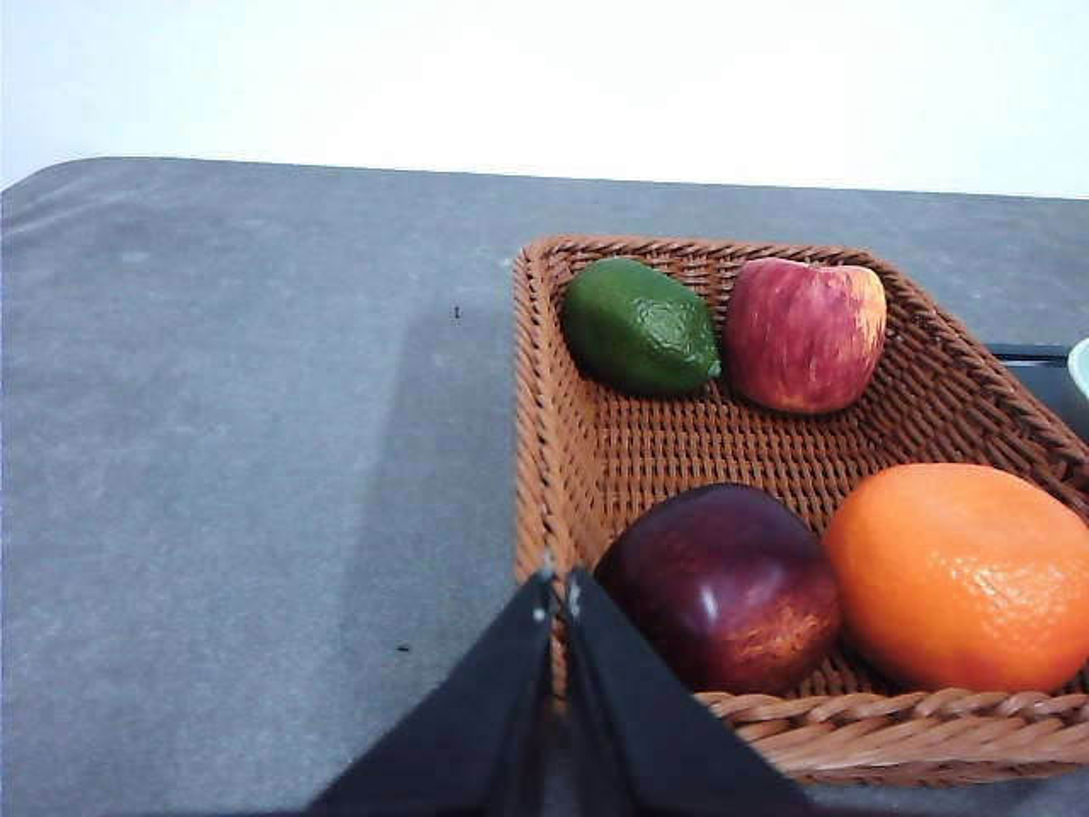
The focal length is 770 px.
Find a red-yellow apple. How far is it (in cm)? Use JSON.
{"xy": [803, 334], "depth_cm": 33.0}
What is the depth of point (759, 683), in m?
0.197
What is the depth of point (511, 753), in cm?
7.7
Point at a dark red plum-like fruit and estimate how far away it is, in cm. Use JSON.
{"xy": [727, 584], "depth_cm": 19.7}
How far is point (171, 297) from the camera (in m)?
0.455
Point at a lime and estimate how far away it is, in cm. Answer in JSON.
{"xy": [638, 324], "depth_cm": 34.8}
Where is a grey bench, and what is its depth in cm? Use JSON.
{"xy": [239, 460], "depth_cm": 33.3}
